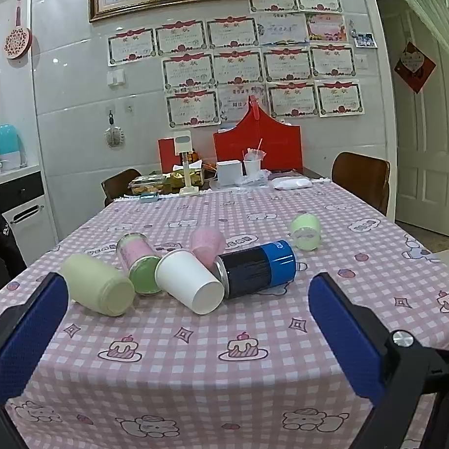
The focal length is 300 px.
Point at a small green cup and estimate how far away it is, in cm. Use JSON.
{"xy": [306, 231], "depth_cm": 52.7}
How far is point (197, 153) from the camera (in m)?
1.628
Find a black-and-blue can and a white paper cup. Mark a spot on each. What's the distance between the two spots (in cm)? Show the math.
Black-and-blue can: pixel (257, 266), depth ~ 40.5 cm
White paper cup: pixel (189, 283), depth ~ 39.0 cm
Offset in the image plane ~ 9.7 cm
Depth offset = 40.5 - 39.0 = 1.5 cm
Straight-line distance = sqrt(offset in the image plane**2 + depth offset**2) = sqrt(9.7**2 + 1.5**2) = 9.8 cm
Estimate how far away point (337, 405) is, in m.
0.243
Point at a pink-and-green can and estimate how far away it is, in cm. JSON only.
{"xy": [142, 263], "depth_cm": 44.3}
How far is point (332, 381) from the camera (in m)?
0.240
